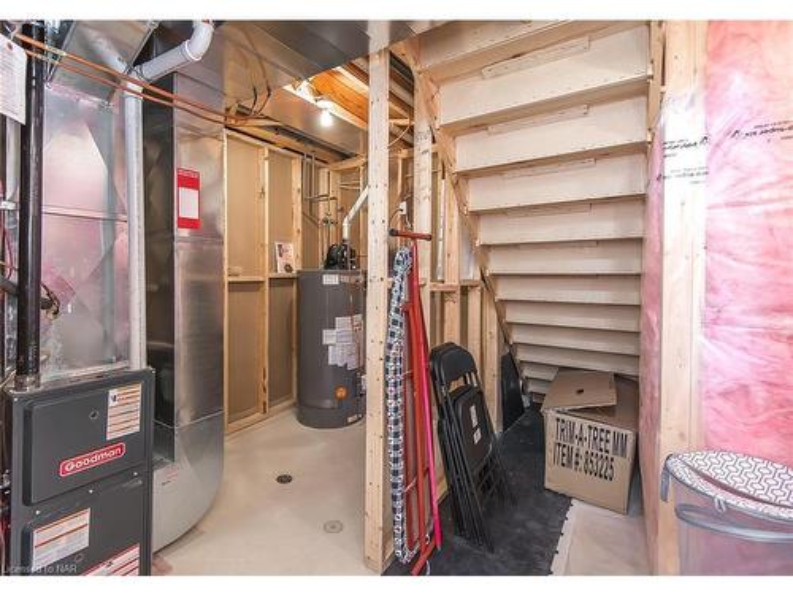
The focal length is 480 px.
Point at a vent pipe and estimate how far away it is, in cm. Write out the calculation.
Pixel: (30, 221)
Edge pixels: (24, 389), (37, 24)
Span in pixels = sqrt((37 - 24)**2 + (389 - 24)**2) = 365 px
True span ~ 104.4 cm
Depth = focal length * true span / span in pixels = 480 * 104.4 / 365 = 137.3 cm
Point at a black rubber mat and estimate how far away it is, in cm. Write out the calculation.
Pixel: (508, 521)
Edge pixels: (471, 575), (541, 416)
Span in pixels = sqrt((541 - 471)**2 + (575 - 416)**2) = 174 px
True span ~ 76.8 cm
Depth = focal length * true span / span in pixels = 480 * 76.8 / 174 = 211.9 cm
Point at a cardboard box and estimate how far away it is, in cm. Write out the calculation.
Pixel: (592, 437)
Edge pixels: (587, 372), (595, 503)
Span in pixels = sqrt((595 - 587)**2 + (503 - 372)**2) = 131 px
True span ~ 65.0 cm
Depth = focal length * true span / span in pixels = 480 * 65.0 / 131 = 238.2 cm
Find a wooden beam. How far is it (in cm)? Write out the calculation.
Pixel: (682, 273)
Edge pixels: (668, 573), (692, 21)
Span in pixels = sqrt((692 - 668)**2 + (573 - 21)**2) = 553 px
True span ~ 170.2 cm
Depth = focal length * true span / span in pixels = 480 * 170.2 / 553 = 147.7 cm
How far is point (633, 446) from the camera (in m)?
2.232
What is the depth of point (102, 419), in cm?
139.2
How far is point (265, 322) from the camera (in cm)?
336.4
